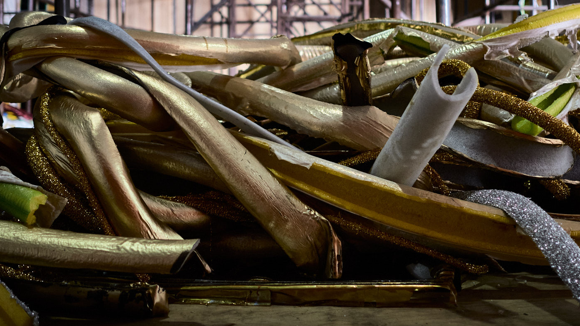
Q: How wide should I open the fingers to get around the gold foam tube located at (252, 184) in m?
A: Around 0.08 meters, I'd say.
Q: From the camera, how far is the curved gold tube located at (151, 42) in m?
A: Maybe 1.49 meters.
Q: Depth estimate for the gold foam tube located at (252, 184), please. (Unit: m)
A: 1.28 meters from the camera.
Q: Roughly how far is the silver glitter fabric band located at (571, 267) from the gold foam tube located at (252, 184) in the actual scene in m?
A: Roughly 0.62 meters.
